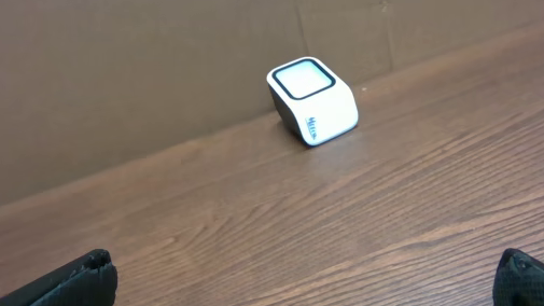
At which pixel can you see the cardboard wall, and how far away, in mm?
(101, 38), 557 mm

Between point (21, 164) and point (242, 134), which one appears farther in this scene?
point (21, 164)

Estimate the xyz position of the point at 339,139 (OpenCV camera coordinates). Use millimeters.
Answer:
(95, -19, 487)

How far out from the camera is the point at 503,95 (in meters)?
0.46

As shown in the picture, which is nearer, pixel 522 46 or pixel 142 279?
pixel 142 279

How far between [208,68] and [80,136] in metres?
0.26

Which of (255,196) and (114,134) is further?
(114,134)

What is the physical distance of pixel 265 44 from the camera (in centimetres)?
59.3

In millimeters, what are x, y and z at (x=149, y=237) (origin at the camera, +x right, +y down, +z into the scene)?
(-145, 100, 422)

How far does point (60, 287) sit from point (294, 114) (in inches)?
15.94

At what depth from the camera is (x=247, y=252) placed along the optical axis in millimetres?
353

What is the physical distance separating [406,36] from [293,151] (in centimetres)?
32.3

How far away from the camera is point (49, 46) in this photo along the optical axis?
554mm

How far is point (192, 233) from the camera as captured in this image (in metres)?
0.41

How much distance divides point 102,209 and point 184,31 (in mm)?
301

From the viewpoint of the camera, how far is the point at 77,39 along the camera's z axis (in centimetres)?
55.4

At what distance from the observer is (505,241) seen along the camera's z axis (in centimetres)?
27.5

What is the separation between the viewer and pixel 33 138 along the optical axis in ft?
2.05
